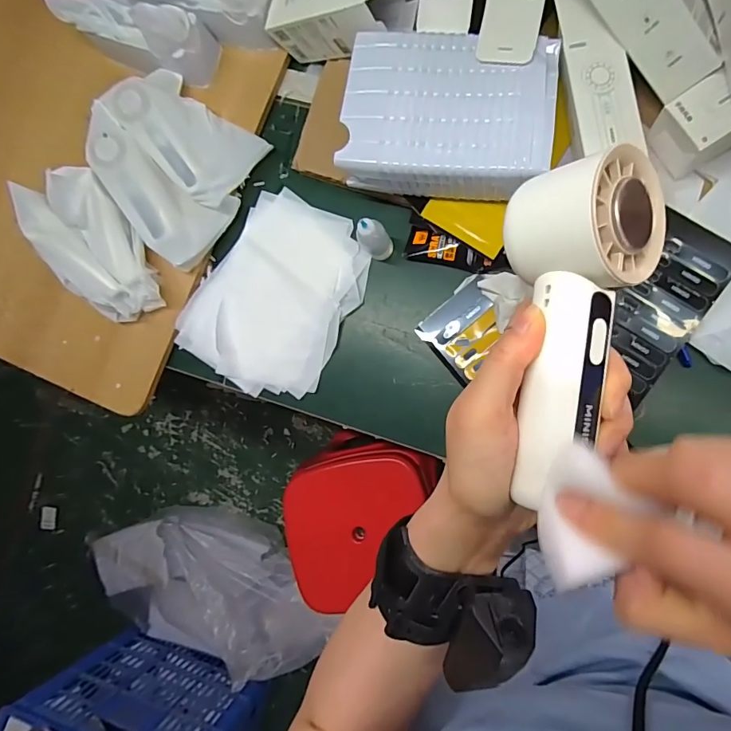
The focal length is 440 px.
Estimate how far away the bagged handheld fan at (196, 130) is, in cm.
59.3
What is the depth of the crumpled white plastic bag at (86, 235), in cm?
58.4
